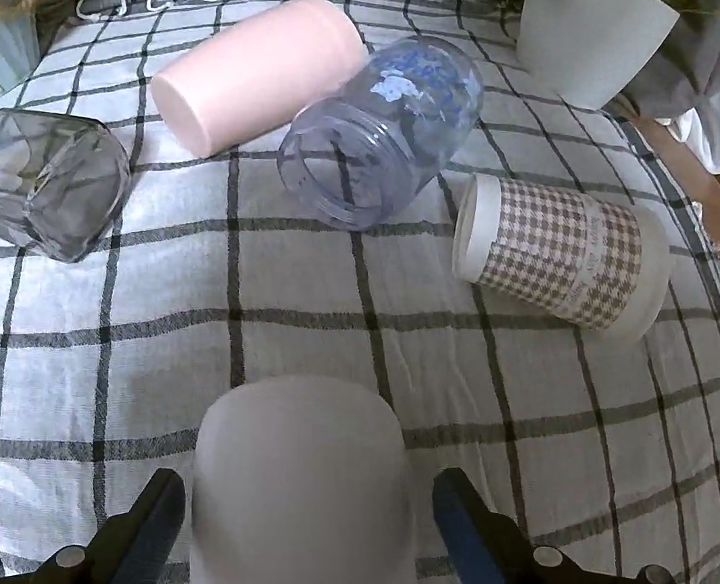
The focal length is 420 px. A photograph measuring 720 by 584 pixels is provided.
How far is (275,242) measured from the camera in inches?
7.64

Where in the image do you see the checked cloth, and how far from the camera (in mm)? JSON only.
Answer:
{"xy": [57, 381], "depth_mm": 143}

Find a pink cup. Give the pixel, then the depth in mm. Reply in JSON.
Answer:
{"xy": [256, 74], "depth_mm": 187}

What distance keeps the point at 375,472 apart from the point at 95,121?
184 millimetres

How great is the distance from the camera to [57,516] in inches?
4.52

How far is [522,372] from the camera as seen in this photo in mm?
183

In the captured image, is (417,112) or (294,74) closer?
(417,112)

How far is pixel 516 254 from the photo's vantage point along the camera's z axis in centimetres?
16.3

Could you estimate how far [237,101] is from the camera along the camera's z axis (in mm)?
186

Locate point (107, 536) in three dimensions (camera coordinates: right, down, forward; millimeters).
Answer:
(-51, 49, 62)

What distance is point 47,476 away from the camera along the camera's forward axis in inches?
4.79

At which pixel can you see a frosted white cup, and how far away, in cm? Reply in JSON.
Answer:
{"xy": [301, 496], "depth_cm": 8.8}

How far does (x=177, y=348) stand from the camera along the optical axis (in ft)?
0.527

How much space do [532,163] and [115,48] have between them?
352 millimetres

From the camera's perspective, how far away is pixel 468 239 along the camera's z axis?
168mm

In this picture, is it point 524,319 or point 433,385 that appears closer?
point 433,385

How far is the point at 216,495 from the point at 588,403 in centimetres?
17.9

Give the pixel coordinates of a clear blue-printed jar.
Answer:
[381,131]

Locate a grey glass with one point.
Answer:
[36,182]

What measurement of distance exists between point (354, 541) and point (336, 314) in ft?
0.352

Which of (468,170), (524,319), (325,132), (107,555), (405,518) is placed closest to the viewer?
(107,555)

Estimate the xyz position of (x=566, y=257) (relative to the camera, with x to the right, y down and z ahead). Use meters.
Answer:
(0.086, -0.017, 0.158)
